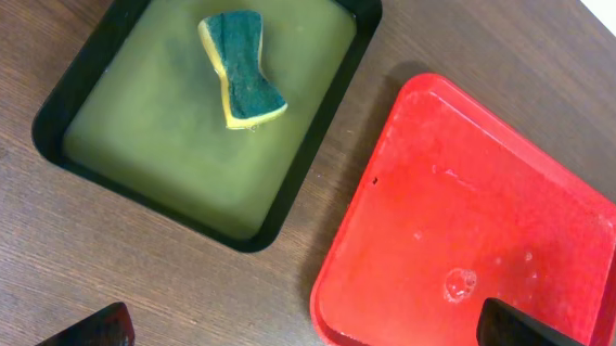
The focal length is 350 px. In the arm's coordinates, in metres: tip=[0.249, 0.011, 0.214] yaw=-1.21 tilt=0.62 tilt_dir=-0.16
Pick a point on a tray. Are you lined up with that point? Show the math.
Tray: at (474, 226)
Spot straight below the gripper: (219, 251)
Gap right in the image ≈ 0.286 m
Gap up in the image ≈ 0.025 m
Image right, in the arm's axes = (cos(yaw), sin(yaw)) = (cos(-1.21), sin(-1.21)) = (0.353, -0.936)
Image up, in the arm's axes = (-sin(yaw), cos(yaw)) = (0.936, 0.353)
Move = gap right × image right + gap up × image up = 0.286 × (0.353, -0.936) + 0.025 × (0.936, 0.353) = (0.124, -0.259) m
New position = tip + move = (0.249, 0.011) + (0.124, -0.259) = (0.373, -0.248) m
Distance to move = √(0.124² + (-0.259)²) = 0.287 m
Lined up (within 0.02 m)? 0.287 ≥ 0.02, so no
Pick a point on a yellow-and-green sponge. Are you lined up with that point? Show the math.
Yellow-and-green sponge: at (231, 30)
Spot straight below the gripper: (219, 251)
Gap right in the image ≈ 0.001 m
Gap up in the image ≈ 0.184 m
Image right, in the arm's axes = (cos(yaw), sin(yaw)) = (cos(-1.21), sin(-1.21)) = (0.353, -0.936)
Image up, in the arm's axes = (-sin(yaw), cos(yaw)) = (0.936, 0.353)
Move = gap right × image right + gap up × image up = 0.001 × (0.353, -0.936) + 0.184 × (0.936, 0.353) = (0.173, 0.064) m
New position = tip + move = (0.249, 0.011) + (0.173, 0.064) = (0.422, 0.075) m
Distance to move = √(0.173² + 0.064²) = 0.184 m
Lined up (within 0.02 m)? 0.184 ≥ 0.02, so no
